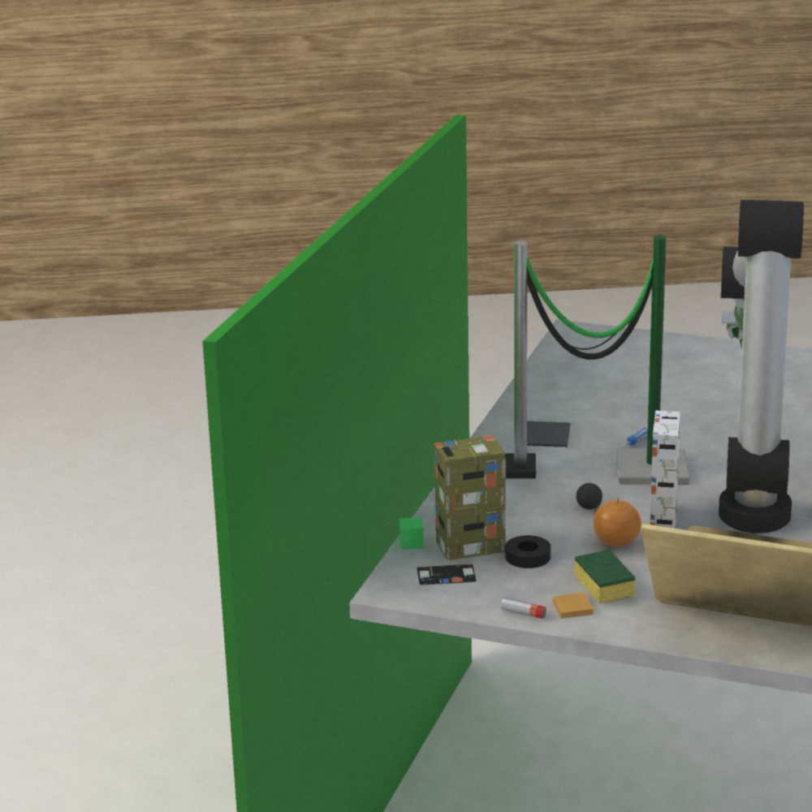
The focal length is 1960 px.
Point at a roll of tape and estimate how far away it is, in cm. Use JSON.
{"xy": [528, 551], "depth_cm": 298.4}
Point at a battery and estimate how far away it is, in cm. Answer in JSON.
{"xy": [523, 607], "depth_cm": 284.3}
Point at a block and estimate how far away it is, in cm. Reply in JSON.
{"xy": [411, 533], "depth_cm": 302.7}
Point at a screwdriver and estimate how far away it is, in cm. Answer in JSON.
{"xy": [636, 437], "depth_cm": 334.5}
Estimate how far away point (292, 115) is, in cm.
595.1
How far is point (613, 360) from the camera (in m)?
3.68
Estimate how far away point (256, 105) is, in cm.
592.8
